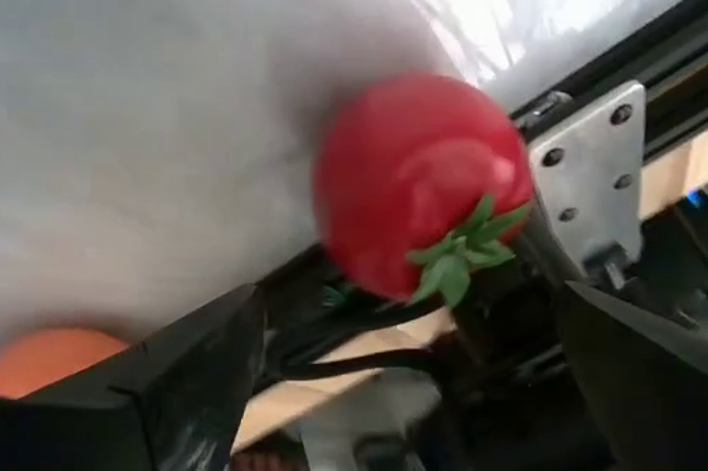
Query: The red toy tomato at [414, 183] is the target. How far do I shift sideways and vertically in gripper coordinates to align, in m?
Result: right 0.002 m / up 0.024 m
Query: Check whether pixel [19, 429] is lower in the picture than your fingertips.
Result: yes
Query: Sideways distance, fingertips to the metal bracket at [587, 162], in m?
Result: right 0.090 m
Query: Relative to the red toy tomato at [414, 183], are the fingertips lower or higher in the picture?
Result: lower
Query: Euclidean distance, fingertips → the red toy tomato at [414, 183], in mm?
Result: 33 mm
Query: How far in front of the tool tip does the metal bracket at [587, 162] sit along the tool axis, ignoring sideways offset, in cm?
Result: 10.7 cm
